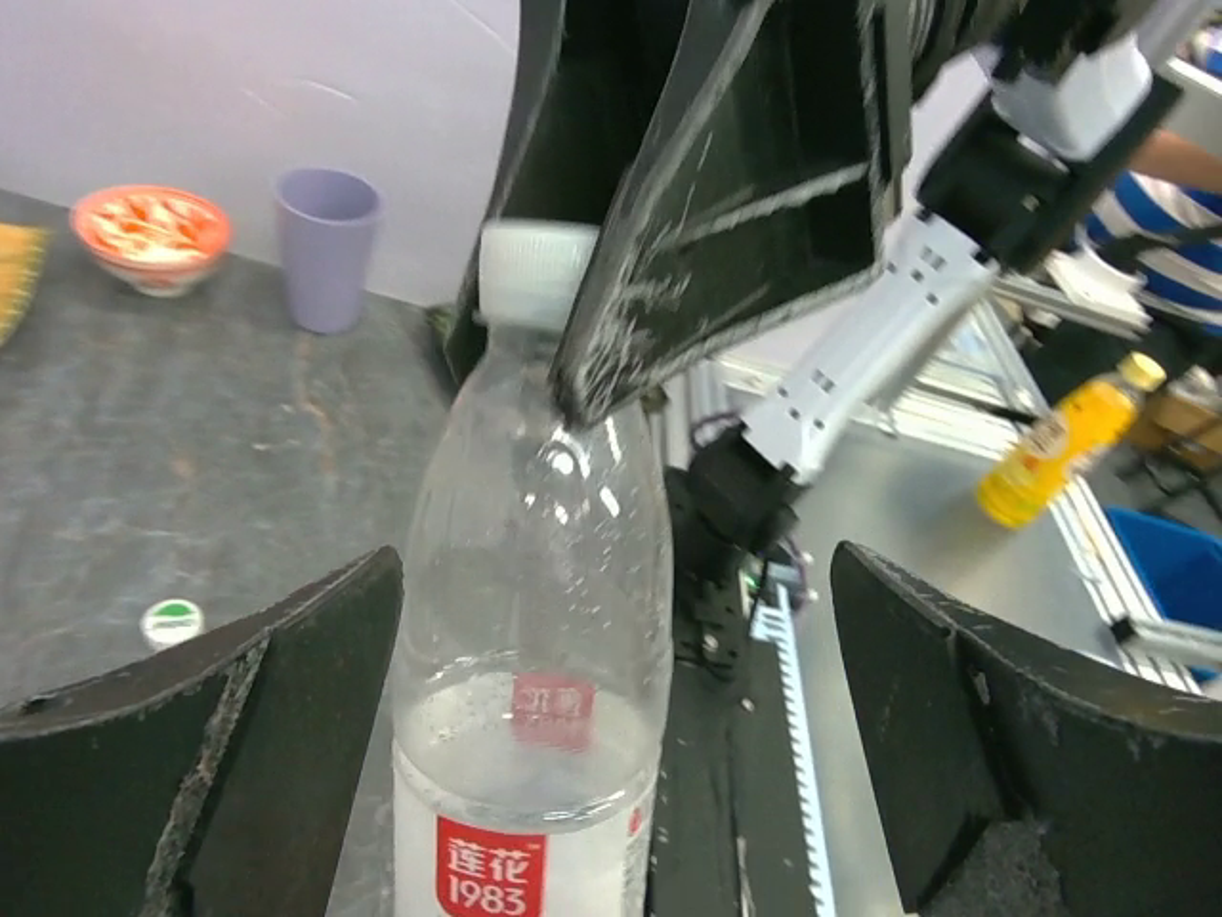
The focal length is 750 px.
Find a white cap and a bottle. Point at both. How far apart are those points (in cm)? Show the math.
White cap: at (531, 258), depth ~ 14.0 cm
Bottle: at (531, 654), depth ~ 13.8 cm
Gap across the image ~ 7.4 cm
Depth gap = 14.0 - 13.8 = 0.2 cm
Straight-line distance = sqrt(gap across the image**2 + depth gap**2) = sqrt(7.4**2 + 0.2**2) = 7.4 cm
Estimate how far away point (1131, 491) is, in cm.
242.2
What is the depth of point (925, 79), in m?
0.200
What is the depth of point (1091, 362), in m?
1.375
